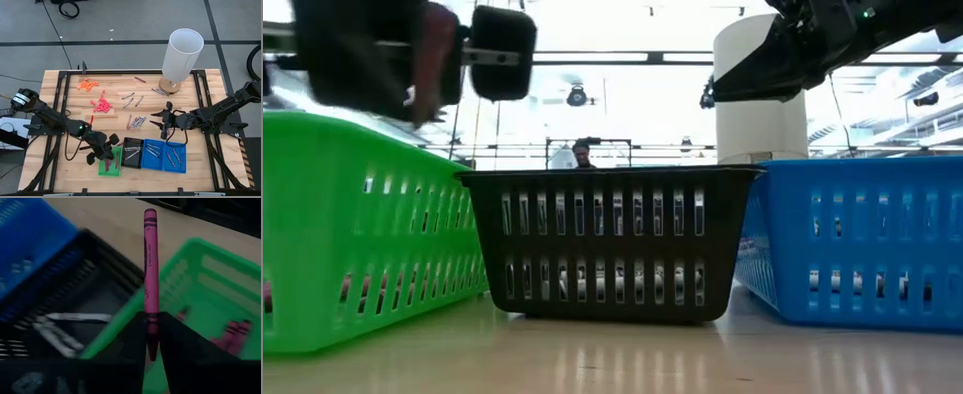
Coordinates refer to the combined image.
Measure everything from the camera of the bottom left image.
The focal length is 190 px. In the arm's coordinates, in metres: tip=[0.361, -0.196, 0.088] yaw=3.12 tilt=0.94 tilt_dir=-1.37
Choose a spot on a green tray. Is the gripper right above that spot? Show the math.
Green tray: at (255, 307)
Going straight down, the gripper lands at: (154, 321)
Gap right in the picture ≈ 0.076 m
Gap up in the picture ≈ 0.034 m
Picture right, in the arm's axes = (cos(yaw), sin(yaw)) = (cos(3.12), sin(3.12)) = (-1.000, 0.022)
Picture up, in the arm's axes = (-sin(yaw), cos(yaw)) = (-0.022, -1.000)
Move = gap right · picture right + gap up · picture up = 0.076 · (-1.000, 0.022) + 0.034 · (-0.022, -1.000) = (-0.077, -0.032) m
Target = tip + move = (0.361, -0.196) + (-0.077, -0.032) = (0.284, -0.228) m
Distance to move = √((-0.077)² + (-0.032)²) = 0.083 m
Lined up (within 0.02 m)? 0.083 ≥ 0.02, so no
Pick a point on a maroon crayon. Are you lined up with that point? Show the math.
Maroon crayon: at (150, 283)
Going straight down, the gripper lands at: (154, 321)
Gap right in the picture ≈ 0.003 m
Gap up in the picture ≈ 0.013 m
Picture right, in the arm's axes = (cos(yaw), sin(yaw)) = (cos(3.12), sin(3.12)) = (-1.000, 0.022)
Picture up, in the arm's axes = (-sin(yaw), cos(yaw)) = (-0.022, -1.000)
Move = gap right · picture right + gap up · picture up = 0.003 · (-1.000, 0.022) + 0.013 · (-0.022, -1.000) = (-0.003, -0.013) m
Target = tip + move = (0.361, -0.196) + (-0.003, -0.013) = (0.358, -0.209) m
Distance to move = √((-0.003)² + (-0.013)²) = 0.013 m
Lined up (within 0.02 m)? 0.013 < 0.02, so yes
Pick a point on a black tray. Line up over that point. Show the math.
Black tray: at (22, 330)
Going straight down, the gripper lands at: (154, 321)
Gap right in the picture ≈ -0.170 m
Gap up in the picture ≈ 0.034 m, ignoring height (the point only appears below the landing spot because of the viewpoint)
Picture right, in the arm's axes = (cos(yaw), sin(yaw)) = (cos(3.12), sin(3.12)) = (-1.000, 0.022)
Picture up, in the arm's axes = (-sin(yaw), cos(yaw)) = (-0.022, -1.000)
Move = gap right · picture right + gap up · picture up = -0.170 · (-1.000, 0.022) + 0.034 · (-0.022, -1.000) = (0.169, -0.038) m
Target = tip + move = (0.361, -0.196) + (0.169, -0.038) = (0.530, -0.234) m
Distance to move = √(0.169² + (-0.038)²) = 0.173 m
Lined up already (within 0.02 m)? 0.173 ≥ 0.02, so no
